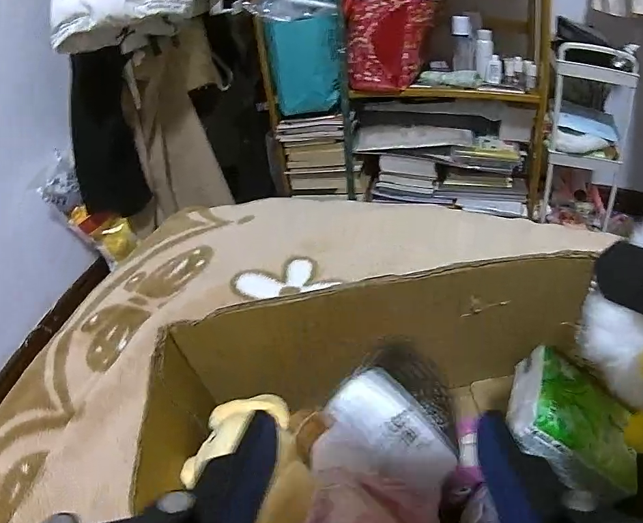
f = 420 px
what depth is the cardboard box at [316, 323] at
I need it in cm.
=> 21.0 cm
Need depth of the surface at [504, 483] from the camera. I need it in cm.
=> 8.0 cm
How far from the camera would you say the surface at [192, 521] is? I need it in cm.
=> 6.7 cm
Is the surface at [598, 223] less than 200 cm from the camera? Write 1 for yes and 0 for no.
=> 1
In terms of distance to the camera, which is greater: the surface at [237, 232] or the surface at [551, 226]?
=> the surface at [237, 232]
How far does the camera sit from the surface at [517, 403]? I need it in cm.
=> 16.7 cm
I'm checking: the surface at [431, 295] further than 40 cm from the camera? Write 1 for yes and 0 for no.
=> 0
